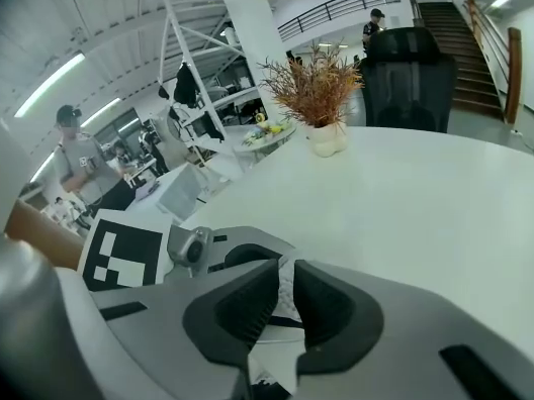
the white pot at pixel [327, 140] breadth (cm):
9.3
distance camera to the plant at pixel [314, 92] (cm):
27.5
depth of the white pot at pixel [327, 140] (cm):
35.5
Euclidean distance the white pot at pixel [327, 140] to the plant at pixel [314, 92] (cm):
12.0
